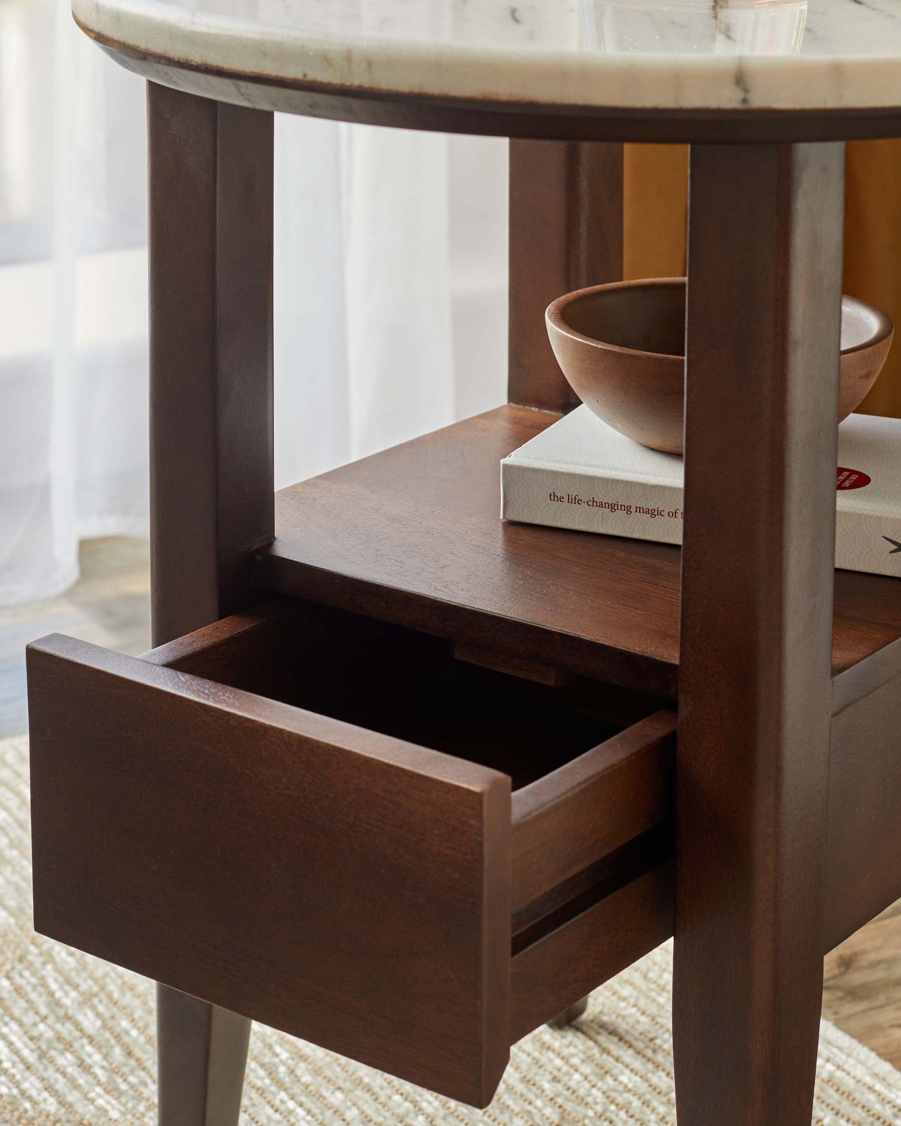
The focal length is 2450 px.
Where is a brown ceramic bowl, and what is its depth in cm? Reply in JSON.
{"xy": [651, 356], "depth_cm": 102.3}
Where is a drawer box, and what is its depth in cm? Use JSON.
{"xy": [348, 832], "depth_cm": 89.1}
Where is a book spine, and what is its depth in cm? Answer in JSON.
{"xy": [591, 502], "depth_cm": 107.2}
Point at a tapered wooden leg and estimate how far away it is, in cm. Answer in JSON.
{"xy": [557, 249], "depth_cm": 119.5}
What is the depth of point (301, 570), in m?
1.047
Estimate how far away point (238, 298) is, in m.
1.037
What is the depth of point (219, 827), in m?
0.922
